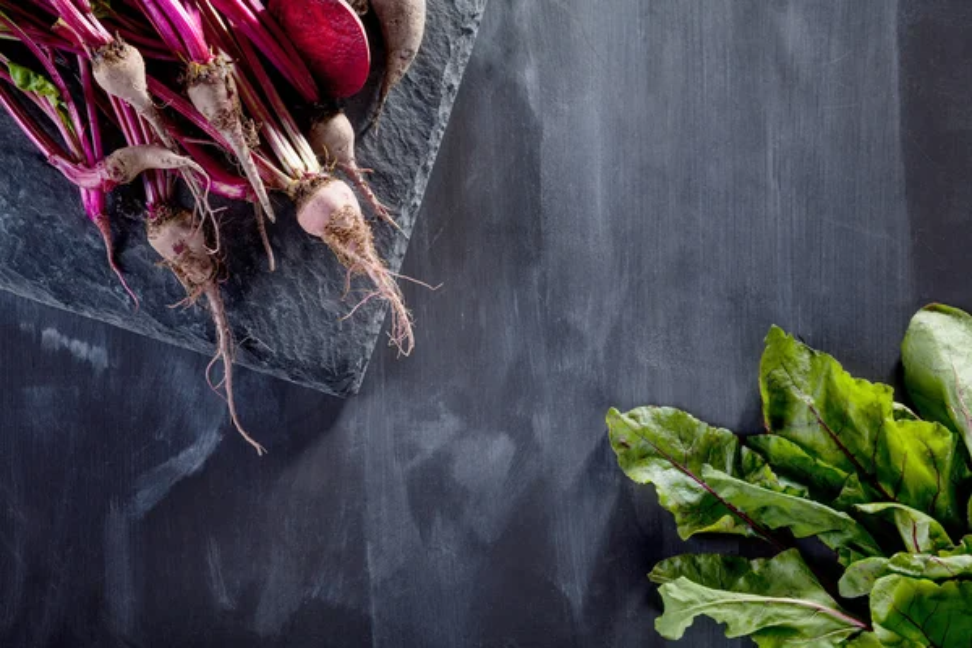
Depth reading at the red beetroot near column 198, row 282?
700 millimetres
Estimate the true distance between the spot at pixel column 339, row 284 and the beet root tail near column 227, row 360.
68 millimetres
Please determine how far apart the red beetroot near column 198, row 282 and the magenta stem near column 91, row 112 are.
95 millimetres
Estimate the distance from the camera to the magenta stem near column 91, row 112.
686 millimetres
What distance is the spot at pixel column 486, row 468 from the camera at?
762 millimetres
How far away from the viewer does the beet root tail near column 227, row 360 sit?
716 millimetres
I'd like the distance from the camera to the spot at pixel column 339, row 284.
728 millimetres
